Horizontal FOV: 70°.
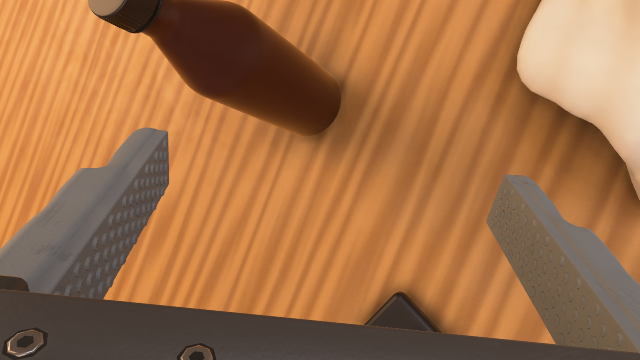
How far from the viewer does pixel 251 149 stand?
0.457 metres

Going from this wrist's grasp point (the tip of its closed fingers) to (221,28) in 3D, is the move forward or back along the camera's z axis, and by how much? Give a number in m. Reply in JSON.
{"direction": "forward", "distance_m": 0.119}

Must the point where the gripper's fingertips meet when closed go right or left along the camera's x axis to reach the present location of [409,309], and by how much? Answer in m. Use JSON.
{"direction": "right", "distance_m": 0.065}

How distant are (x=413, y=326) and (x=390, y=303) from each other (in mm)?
25

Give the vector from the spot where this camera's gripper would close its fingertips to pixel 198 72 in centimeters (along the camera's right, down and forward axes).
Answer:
(-8.0, -6.6, 12.7)

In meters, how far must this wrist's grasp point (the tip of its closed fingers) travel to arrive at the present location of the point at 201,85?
0.172

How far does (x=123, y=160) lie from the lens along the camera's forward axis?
12.2 centimetres

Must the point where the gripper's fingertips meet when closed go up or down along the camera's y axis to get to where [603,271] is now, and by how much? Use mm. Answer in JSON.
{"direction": "down", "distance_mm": 22}

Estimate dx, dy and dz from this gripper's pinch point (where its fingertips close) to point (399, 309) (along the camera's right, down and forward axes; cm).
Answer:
(5.8, 10.3, 20.8)

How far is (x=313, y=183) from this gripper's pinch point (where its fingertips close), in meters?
0.271

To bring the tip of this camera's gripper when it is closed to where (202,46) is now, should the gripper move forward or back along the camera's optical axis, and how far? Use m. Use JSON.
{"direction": "forward", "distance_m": 0.114}

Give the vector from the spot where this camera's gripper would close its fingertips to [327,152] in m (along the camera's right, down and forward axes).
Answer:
(0.002, -0.025, 0.268)

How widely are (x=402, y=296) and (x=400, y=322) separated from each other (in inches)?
0.79

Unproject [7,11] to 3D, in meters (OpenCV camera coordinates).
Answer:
(-0.456, -0.246, 0.662)

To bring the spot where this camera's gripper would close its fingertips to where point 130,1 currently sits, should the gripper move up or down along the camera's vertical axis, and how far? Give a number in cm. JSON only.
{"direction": "up", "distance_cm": 8.7}

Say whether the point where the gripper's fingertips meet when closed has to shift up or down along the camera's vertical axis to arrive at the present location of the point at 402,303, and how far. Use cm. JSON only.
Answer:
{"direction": "down", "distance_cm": 9.9}

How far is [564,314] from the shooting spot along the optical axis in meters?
0.112

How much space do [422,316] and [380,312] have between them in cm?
3.3

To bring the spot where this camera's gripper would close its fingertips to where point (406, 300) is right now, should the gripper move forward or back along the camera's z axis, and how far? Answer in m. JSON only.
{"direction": "forward", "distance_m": 0.209}

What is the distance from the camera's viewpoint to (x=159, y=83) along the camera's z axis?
1.705 feet
